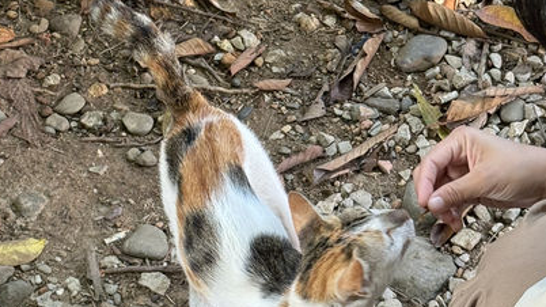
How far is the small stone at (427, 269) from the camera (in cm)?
235.9
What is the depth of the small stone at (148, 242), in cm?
231.6
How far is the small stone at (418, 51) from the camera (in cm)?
276.2
